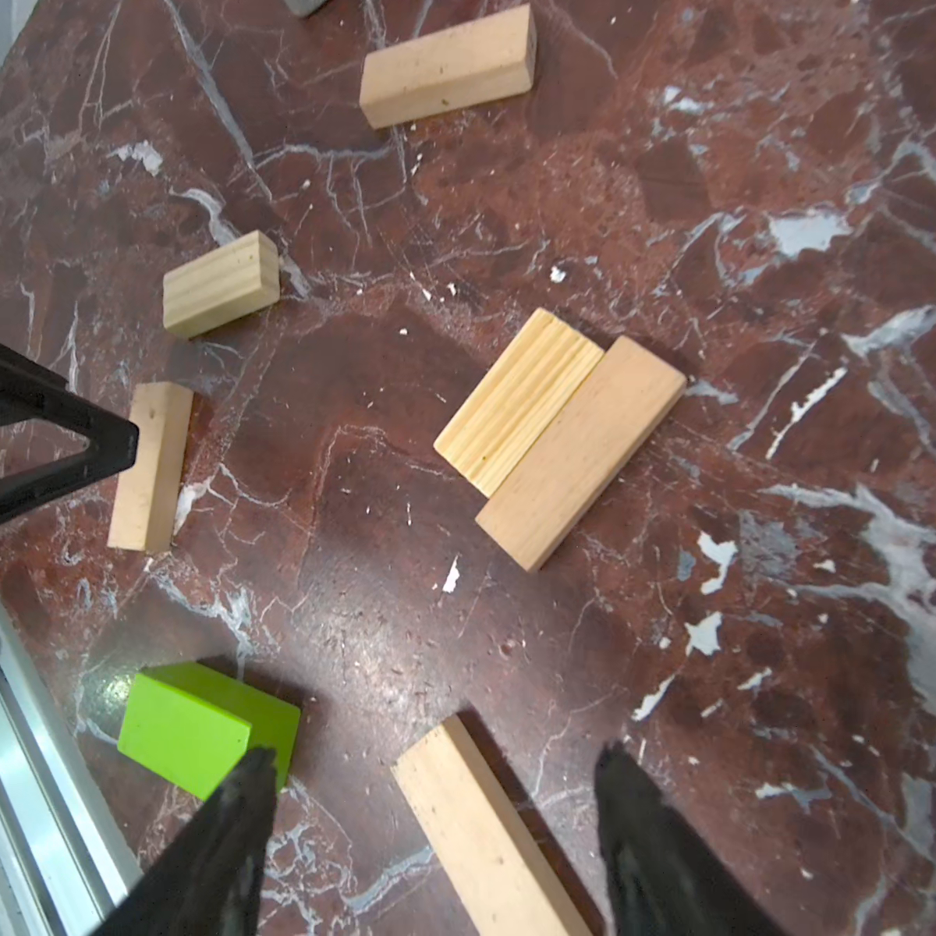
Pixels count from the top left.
Operator: Along whichever side is longest, how long is the wood block located at (549, 359)? (Unit: cm)
Robot: Roughly 6.0 cm
Operator: Let me know the depth of the slanted block located at (195, 716). (Unit: cm)
Robot: Roughly 19.2 cm
Operator: how far apart the wood block located at (549, 359) and the slanted block located at (195, 716)
(Unit: cm)
Robot: Roughly 17.4 cm
Operator: Hey, how wide's the wood block located at (549, 359)? (Unit: cm)
Robot: Roughly 2.8 cm
